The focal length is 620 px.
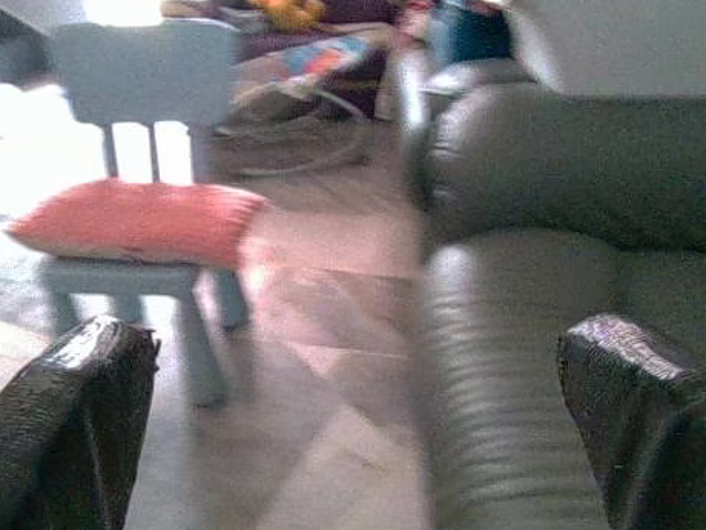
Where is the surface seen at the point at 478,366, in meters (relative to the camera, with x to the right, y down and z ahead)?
(0.125, 0.102, 0.630)

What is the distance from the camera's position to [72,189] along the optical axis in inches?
47.11

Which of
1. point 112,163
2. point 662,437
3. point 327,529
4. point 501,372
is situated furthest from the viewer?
point 112,163

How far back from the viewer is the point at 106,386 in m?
0.075

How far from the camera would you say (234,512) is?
0.975 m

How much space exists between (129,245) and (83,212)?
140mm

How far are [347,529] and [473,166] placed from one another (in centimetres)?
57.2

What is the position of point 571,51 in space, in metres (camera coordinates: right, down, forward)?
(0.290, -0.283, 0.869)

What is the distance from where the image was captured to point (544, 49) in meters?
0.950

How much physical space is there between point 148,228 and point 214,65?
1.120 feet

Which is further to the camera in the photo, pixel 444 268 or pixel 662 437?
pixel 444 268

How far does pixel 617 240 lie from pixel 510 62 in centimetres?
36.3

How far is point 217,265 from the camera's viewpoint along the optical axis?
1054 mm

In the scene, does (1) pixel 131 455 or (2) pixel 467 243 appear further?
(2) pixel 467 243

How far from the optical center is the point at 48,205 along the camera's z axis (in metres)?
1.144

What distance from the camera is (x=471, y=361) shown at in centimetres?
64.4

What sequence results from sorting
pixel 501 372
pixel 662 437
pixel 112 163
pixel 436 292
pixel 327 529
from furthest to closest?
pixel 112 163, pixel 327 529, pixel 436 292, pixel 501 372, pixel 662 437

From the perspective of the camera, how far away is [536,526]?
45.5 centimetres

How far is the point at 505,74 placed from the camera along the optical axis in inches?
38.95

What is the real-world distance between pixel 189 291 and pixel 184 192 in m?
0.215

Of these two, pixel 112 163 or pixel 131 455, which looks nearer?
pixel 131 455

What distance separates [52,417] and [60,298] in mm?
1160

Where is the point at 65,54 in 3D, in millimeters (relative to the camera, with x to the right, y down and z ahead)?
(-555, -405, 1198)
